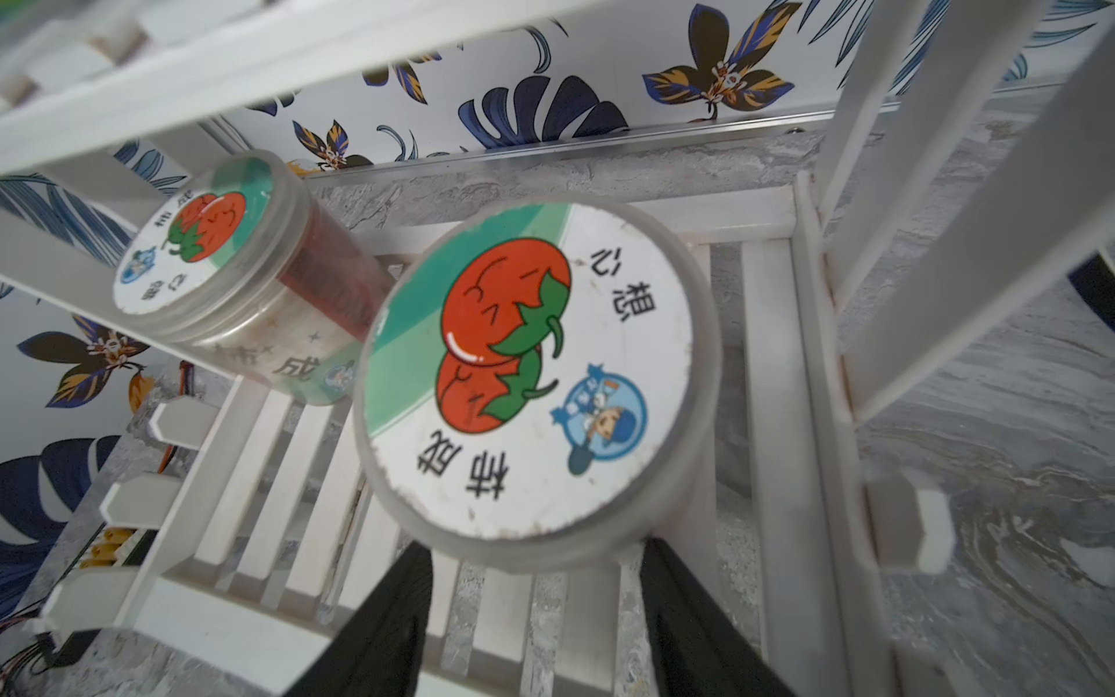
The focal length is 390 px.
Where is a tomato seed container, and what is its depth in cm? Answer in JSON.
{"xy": [540, 378], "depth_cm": 9.3}
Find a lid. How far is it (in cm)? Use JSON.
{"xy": [226, 221], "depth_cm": 14.9}
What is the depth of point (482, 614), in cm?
13.6
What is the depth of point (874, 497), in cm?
10.8
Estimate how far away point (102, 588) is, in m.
0.17
